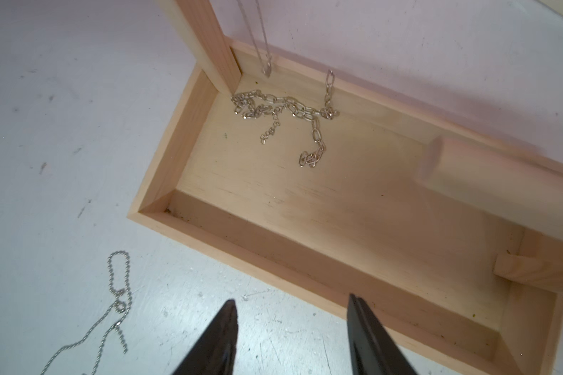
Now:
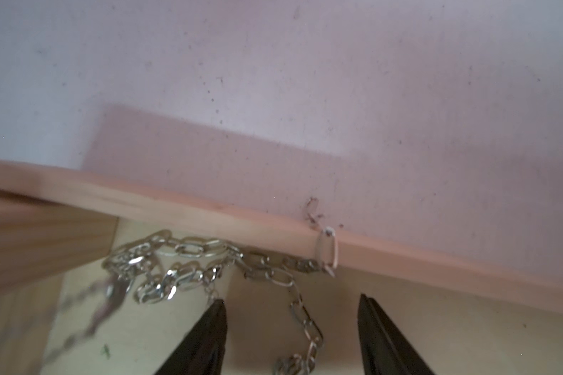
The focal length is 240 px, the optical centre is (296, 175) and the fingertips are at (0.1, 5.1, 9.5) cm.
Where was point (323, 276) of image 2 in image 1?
[329, 120]
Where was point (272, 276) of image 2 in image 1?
[305, 115]
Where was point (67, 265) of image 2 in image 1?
[217, 93]
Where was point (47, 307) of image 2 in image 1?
[206, 109]
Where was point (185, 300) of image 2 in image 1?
[262, 120]
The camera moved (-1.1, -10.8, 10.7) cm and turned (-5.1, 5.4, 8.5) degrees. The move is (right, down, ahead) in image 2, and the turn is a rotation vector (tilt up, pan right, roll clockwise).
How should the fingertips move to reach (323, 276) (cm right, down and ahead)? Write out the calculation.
In image 1: (329, 120)
Lens distortion: small
Corrected for the turn = (329, 120) rotated by (5.1, -5.4, -8.5) degrees = (297, 95)
Disparity in y = 95 - 276 = -181 px
Pixels from centre = 95 - 175 = -80 px
Depth = (focal length * move down - pixels from centre * move ahead) / disparity = (240 * (-10.8) - (-80) * 10.7) / (-181) = (-2592 - (-856)) / (-181) = -1736 / (-181) = 9.6 cm
Right of the camera ~ 1.1 cm
Down from the camera ~ 3.7 cm
From the fingertips = (right, down, depth) - fingertips = (1.1, 3.7, 9.6) - (0.1, 5.1, 9.5) = (1.0, -1.4, 0.1) cm
Between the fingers? maybe
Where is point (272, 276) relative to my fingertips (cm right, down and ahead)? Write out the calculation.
In image 1: (305, 115)
Lens distortion: small, but non-square pixels can throw off triangulation
Estimated depth ~ 10.4 cm
Right of the camera ~ -1.1 cm
Down from the camera ~ 4.1 cm
From the fingertips = (right, down, depth) - fingertips = (-1.1, 4.1, 10.4) - (0.1, 5.1, 9.5) = (-1.2, -1.0, 0.9) cm
Between the fingers? maybe
